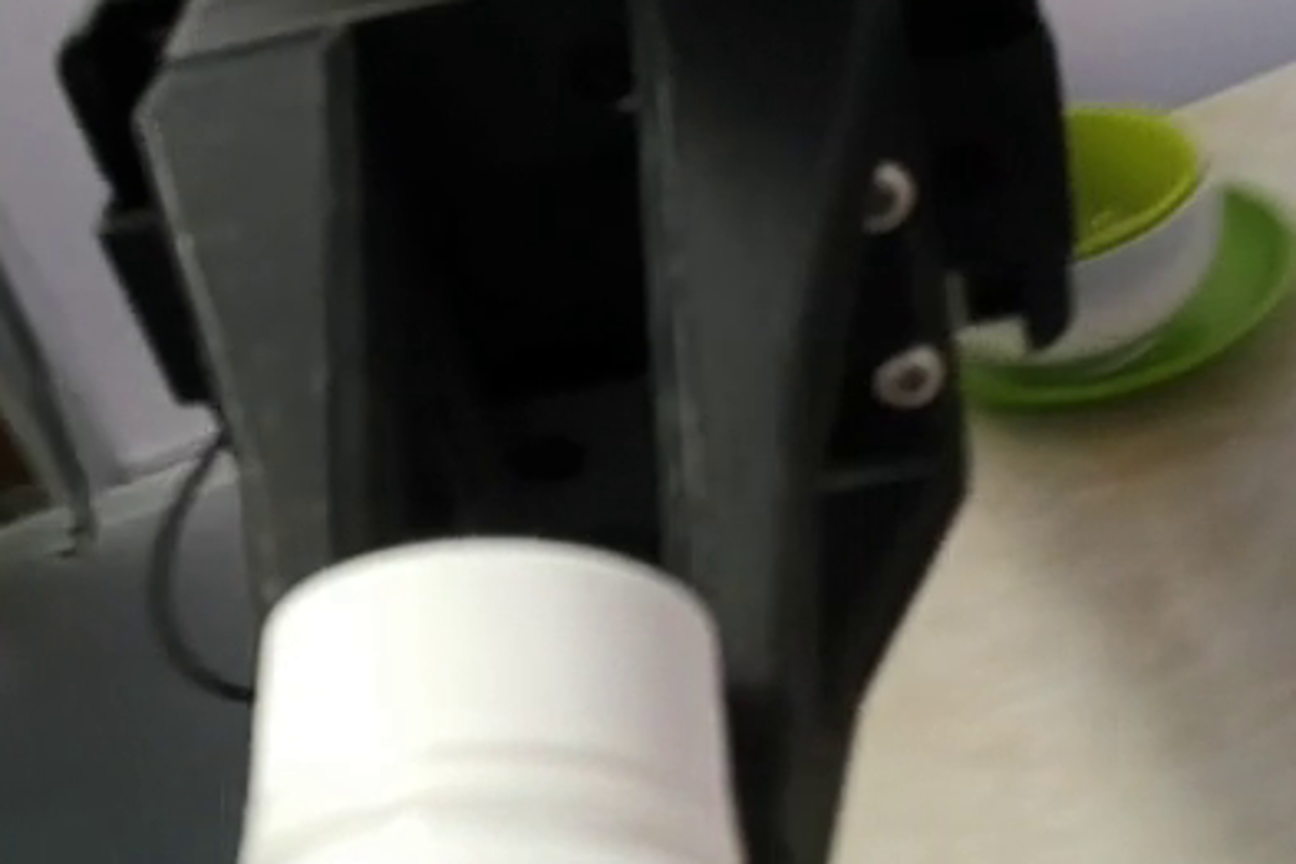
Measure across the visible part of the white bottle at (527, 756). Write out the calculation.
True size ~ 2.7 cm
Edges: (252, 756), (723, 756)
Size in the image = 723 - 252 = 471 px
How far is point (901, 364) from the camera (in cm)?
14.8
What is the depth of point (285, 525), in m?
0.122
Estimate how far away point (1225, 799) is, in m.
0.393
